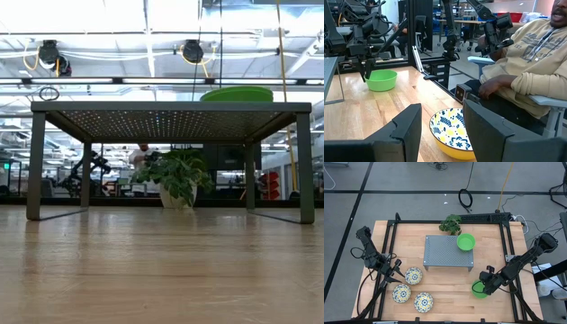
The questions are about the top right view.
What's the sideways correction so the jaws line up with the floral bowl near x=451, y=132?
[A] 4 cm to the right [B] 4 cm to the left
-> [A]
Along the gripper's pointing direction, would the floral bowl near x=451, y=132 lie beyond a 38 cm advance?
[A] Yes [B] No
-> [B]
